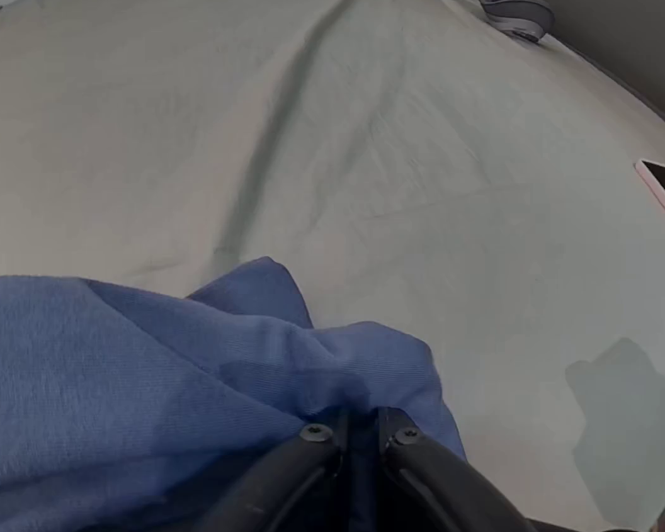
distance from camera to point x=417, y=122 - 24.9 centimeters.
viewer distance to point x=138, y=93 - 24.7 centimeters.
d(point x=138, y=93, point x=417, y=122) - 22.7 centimeters.
point x=426, y=132 vs point x=104, y=181 farther - Point x=426, y=132.
point x=511, y=329 distance from viewpoint - 15.5 centimeters.
depth to point x=427, y=174 - 21.3 centimeters.
